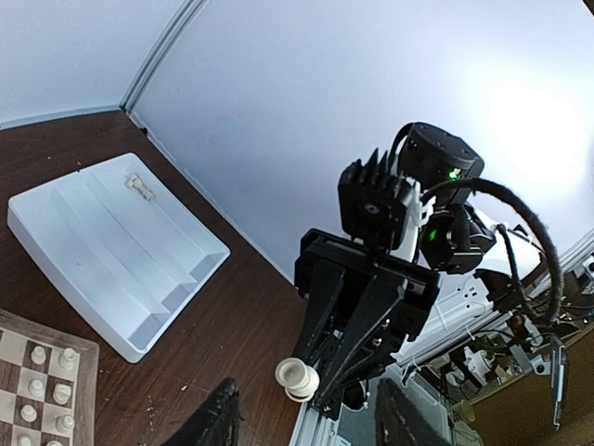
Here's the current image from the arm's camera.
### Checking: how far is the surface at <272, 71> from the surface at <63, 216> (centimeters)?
It's about 48.0 centimeters.

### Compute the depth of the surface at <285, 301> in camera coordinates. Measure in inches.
The depth is 25.1 inches.

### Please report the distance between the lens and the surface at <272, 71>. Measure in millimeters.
Somewhere near 591 millimeters.

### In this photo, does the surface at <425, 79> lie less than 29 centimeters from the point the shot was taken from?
Nope

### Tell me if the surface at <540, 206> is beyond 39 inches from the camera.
Nope

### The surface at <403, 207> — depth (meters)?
About 0.136 meters.

